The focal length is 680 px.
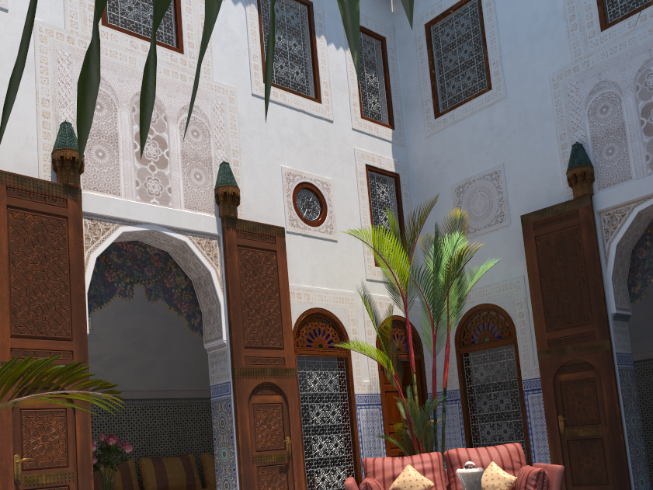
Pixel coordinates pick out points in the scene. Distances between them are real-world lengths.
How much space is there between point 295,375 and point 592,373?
2262mm

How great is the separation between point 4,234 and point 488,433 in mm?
6400

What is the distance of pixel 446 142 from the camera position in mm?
6652

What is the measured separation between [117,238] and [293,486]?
219 centimetres

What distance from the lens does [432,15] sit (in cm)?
700

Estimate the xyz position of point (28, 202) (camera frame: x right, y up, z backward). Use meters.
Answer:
(-1.78, 0.25, -4.13)

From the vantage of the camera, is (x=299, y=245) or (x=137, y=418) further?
(x=137, y=418)

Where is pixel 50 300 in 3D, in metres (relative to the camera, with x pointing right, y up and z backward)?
(-1.66, -0.33, -4.05)

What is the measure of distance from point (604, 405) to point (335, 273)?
7.79ft

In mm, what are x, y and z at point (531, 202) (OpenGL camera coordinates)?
(1708, 342, -5864)

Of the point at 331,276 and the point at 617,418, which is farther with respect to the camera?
the point at 331,276

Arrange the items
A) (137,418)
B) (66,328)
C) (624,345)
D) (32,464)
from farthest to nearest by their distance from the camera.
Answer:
(137,418) → (624,345) → (66,328) → (32,464)

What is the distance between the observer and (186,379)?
23.6 ft

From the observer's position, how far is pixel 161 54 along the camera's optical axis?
524cm

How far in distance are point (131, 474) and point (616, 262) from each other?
4653 millimetres

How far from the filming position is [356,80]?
6.73 meters

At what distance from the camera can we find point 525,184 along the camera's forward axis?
5.94 m

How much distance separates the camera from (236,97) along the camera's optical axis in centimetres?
563

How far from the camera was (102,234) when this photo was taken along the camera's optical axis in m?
4.49

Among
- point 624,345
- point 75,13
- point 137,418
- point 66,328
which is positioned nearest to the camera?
point 66,328

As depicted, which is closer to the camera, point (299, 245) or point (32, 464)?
point (32, 464)

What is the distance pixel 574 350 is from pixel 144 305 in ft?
14.0

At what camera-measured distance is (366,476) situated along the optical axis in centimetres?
449
